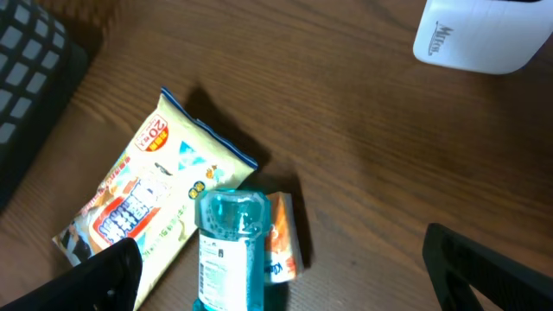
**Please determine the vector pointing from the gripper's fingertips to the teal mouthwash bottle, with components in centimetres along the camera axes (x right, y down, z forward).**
(-3.3, 1.2, 13.5)

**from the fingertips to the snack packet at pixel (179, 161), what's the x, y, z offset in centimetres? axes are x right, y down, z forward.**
(-9.3, -2.8, 18.1)

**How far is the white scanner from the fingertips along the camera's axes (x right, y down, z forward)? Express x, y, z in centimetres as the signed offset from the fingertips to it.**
(16.4, -12.8, 12.3)

